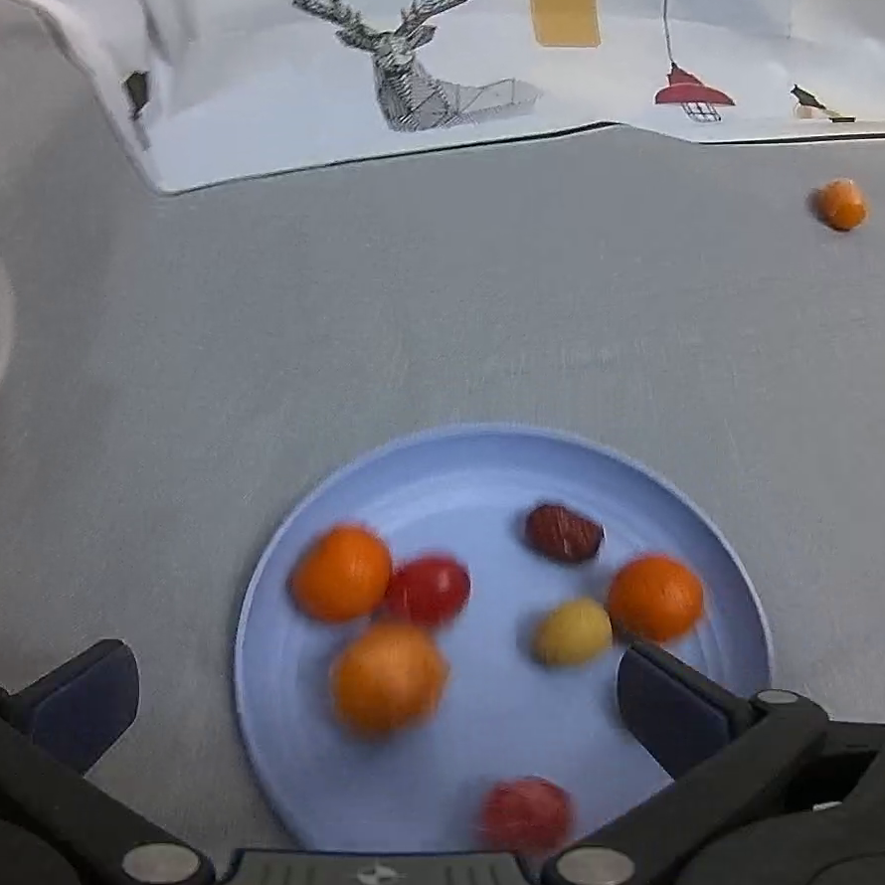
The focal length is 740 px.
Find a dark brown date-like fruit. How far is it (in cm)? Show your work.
Location: (562, 535)
Endpoints: (527, 517), (597, 552)
Size in pixels = √((597 - 527)² + (552 - 517)²) = 78 px
Physical size ≈ 3.1 cm
Distance from the camera = focal length × physical size / size in pixels = 740 × 3.1 / 78 = 29.4 cm
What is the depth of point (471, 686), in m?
0.260
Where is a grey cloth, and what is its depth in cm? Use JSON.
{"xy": [655, 297], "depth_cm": 39.3}
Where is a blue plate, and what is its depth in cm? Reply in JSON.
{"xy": [456, 490], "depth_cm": 30.4}
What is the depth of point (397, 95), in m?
0.503
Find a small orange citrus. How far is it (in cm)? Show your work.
Location: (341, 580)
Endpoints: (307, 613), (380, 539)
Size in pixels = √((380 - 307)² + (613 - 539)²) = 104 px
Physical size ≈ 3.7 cm
Distance from the camera = focal length × physical size / size in pixels = 740 × 3.7 / 104 = 26.3 cm
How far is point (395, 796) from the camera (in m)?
0.234
